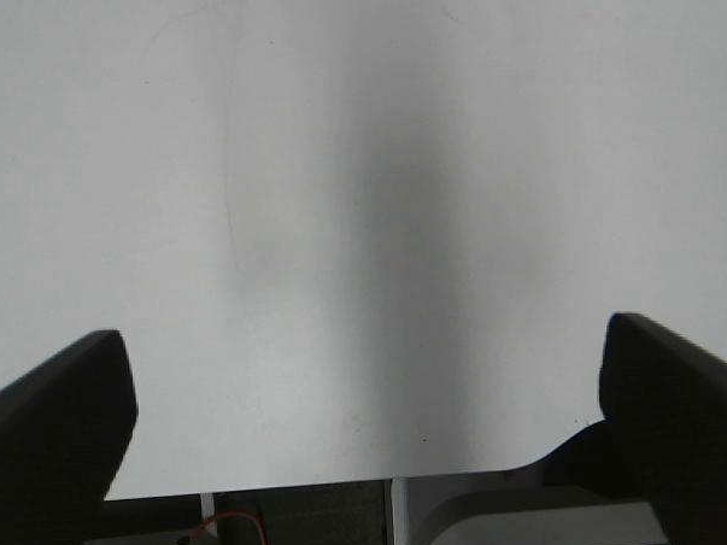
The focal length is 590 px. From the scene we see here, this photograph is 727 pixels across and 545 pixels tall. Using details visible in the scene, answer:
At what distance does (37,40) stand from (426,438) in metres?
0.27

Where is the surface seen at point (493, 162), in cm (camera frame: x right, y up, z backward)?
(6.5, 5.5, -29.5)

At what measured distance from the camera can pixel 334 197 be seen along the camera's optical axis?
29.3cm

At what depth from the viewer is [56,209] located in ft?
0.94

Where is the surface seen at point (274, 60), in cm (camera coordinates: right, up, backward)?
(-4.3, 10.3, -28.5)

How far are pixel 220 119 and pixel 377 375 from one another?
0.15 meters

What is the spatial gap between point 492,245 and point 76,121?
210 millimetres

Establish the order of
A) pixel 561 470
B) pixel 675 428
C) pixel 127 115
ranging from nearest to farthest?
1. pixel 675 428
2. pixel 127 115
3. pixel 561 470

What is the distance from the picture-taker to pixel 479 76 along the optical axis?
29.1 cm

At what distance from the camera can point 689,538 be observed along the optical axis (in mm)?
98

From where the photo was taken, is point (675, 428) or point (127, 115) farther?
point (127, 115)

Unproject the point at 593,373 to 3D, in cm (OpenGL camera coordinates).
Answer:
(11.7, -5.1, -30.6)

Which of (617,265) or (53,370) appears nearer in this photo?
(53,370)

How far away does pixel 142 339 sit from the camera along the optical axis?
0.968 feet

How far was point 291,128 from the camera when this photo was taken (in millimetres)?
289

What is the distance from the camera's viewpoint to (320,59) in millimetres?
286

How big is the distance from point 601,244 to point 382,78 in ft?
0.45

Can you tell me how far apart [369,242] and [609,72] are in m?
0.15

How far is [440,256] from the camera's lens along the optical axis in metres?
0.30

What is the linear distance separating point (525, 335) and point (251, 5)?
211mm

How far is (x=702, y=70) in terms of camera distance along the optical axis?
0.965ft

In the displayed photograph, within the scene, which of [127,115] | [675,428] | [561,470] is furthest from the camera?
[561,470]

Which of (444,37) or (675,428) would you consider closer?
(675,428)
